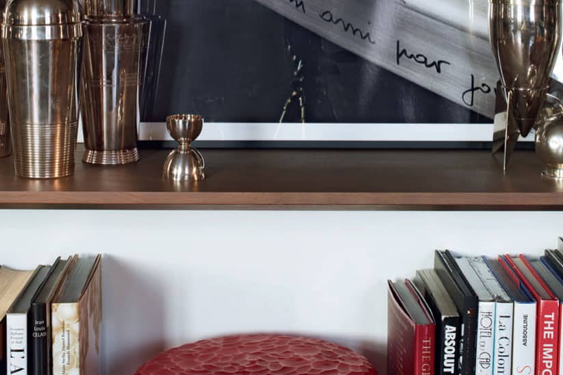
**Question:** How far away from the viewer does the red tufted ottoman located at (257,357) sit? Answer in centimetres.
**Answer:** 213.5 centimetres

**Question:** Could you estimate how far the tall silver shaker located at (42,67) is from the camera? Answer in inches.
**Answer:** 79.2 inches

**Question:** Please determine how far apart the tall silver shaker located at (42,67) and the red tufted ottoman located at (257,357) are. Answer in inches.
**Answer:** 19.4 inches

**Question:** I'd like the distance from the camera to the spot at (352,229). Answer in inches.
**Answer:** 89.3 inches

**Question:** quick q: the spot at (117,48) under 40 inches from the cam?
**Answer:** no

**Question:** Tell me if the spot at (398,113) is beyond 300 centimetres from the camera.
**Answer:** no

